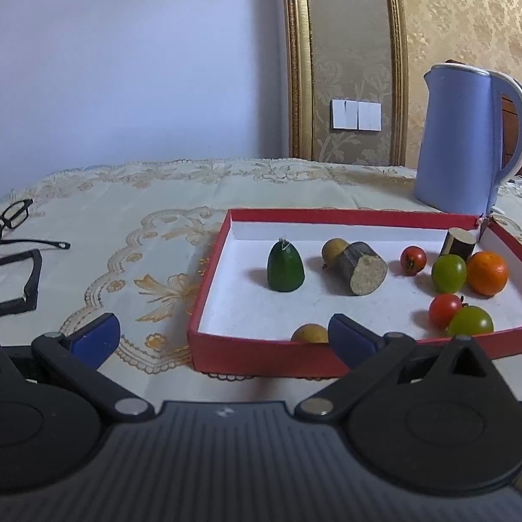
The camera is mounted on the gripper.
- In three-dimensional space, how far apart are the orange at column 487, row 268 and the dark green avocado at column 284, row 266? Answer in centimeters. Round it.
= 19
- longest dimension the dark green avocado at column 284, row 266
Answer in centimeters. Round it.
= 4
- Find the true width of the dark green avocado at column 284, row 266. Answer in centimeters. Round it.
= 3
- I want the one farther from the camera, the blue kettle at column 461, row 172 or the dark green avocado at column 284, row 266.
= blue kettle
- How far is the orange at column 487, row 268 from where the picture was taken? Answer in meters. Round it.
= 0.21
